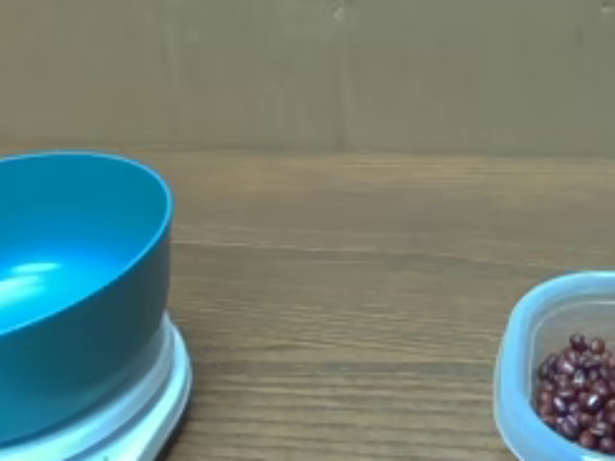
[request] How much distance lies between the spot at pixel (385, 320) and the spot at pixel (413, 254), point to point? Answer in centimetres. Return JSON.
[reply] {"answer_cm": 7.1}
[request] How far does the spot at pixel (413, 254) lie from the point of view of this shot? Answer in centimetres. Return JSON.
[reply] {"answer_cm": 51.1}
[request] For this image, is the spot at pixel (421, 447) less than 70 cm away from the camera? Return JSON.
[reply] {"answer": true}
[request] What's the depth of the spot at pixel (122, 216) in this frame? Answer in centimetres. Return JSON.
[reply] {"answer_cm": 41.3}
